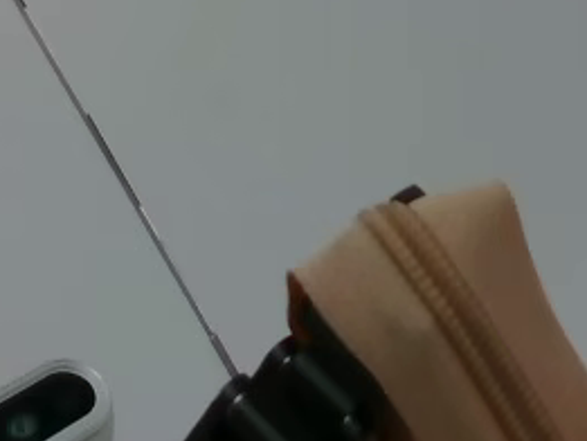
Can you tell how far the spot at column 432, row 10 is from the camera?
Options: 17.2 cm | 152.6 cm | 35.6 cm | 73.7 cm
73.7 cm

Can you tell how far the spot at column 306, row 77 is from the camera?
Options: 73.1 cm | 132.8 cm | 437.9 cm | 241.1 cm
73.1 cm

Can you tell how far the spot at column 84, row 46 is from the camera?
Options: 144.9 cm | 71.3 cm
71.3 cm

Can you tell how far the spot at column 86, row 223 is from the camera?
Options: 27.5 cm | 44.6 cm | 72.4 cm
72.4 cm

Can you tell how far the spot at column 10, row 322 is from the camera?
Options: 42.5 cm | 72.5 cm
72.5 cm

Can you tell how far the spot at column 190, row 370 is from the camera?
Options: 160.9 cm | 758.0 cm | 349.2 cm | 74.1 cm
74.1 cm

